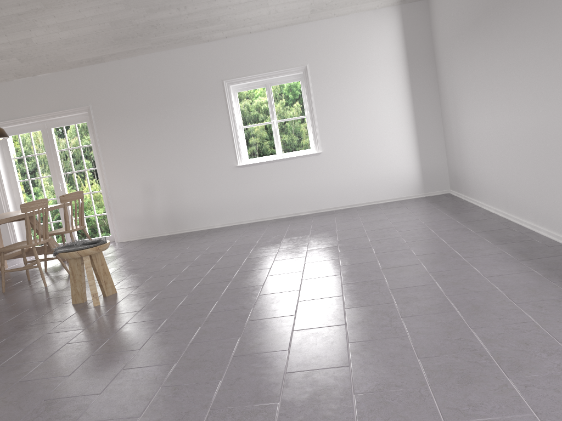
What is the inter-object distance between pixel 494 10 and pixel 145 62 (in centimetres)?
471

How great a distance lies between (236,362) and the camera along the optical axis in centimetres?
247

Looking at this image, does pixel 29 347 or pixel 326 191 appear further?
pixel 326 191

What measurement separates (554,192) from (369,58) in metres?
3.74

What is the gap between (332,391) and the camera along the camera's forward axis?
2027mm

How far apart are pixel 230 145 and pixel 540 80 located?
4.37 m

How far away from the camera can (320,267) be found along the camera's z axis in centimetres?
401

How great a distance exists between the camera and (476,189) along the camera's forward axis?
5.60 metres

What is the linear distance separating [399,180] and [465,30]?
7.63 ft

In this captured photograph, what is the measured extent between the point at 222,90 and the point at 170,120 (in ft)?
2.85

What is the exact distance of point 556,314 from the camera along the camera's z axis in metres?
2.40

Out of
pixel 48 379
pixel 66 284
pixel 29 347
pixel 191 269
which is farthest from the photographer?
pixel 66 284

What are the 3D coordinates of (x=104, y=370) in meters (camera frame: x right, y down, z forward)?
(-0.96, 0.87, 2.65)

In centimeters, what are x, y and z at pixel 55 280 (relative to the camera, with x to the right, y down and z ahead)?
(-247, 77, 533)

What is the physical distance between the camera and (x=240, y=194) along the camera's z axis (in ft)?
23.4

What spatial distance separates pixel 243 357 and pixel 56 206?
494 cm

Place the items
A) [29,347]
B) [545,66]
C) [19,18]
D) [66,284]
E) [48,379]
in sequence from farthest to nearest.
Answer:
1. [19,18]
2. [66,284]
3. [545,66]
4. [29,347]
5. [48,379]

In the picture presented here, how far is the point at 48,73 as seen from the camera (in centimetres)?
713

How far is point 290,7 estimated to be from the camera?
21.2ft

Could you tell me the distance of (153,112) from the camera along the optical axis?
23.2 ft

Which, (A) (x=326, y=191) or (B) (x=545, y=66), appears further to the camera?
(A) (x=326, y=191)

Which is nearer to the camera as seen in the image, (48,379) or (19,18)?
(48,379)

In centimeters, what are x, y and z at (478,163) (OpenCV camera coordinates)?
(217, -52, 534)
